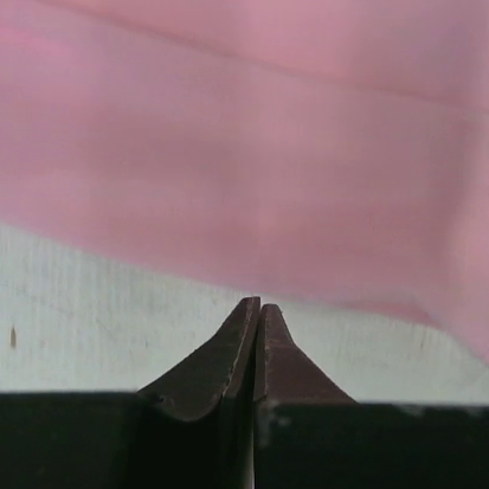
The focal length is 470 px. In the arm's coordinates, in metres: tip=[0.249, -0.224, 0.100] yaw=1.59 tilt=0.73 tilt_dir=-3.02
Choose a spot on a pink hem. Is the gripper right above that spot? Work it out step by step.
Pink hem: pixel (289, 184)
Where the gripper would land: (284, 265)
Error right in the image ≈ 0.002 m
Error up in the image ≈ 0.041 m
Image right, in the arm's axes = (cos(yaw), sin(yaw)) = (cos(1.59), sin(1.59)) = (-0.019, 1.000)
Image up, in the arm's axes = (-sin(yaw), cos(yaw)) = (-1.000, -0.019)
Move = error right * image right + error up * image up = 0.002 * (-0.019, 1.000) + 0.041 * (-1.000, -0.019) = (-0.041, 0.001) m
Goal = tip + move = (0.249, -0.224) + (-0.041, 0.001) = (0.208, -0.223) m
Length of the move = sqrt((-0.041)^2 + 0.001^2) = 0.041 m
Lined up (within 0.02 m)? 0.041 >= 0.02, so no
